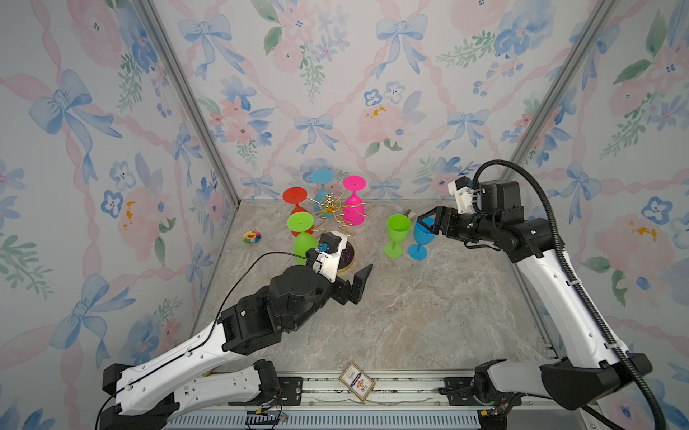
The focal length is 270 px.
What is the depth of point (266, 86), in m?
0.889
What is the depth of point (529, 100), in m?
0.913
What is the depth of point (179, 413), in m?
0.489
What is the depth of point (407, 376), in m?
0.796
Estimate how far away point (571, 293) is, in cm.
42.2
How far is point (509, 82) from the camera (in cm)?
87.1
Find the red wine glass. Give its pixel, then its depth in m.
(296, 195), 0.827 m
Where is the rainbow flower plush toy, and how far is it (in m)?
(250, 236), 1.085 m
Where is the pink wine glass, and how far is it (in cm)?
(354, 206), 81.3 cm
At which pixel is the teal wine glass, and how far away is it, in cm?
(322, 177), 88.1 cm
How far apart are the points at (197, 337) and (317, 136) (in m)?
0.804
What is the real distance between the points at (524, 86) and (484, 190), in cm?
60.3
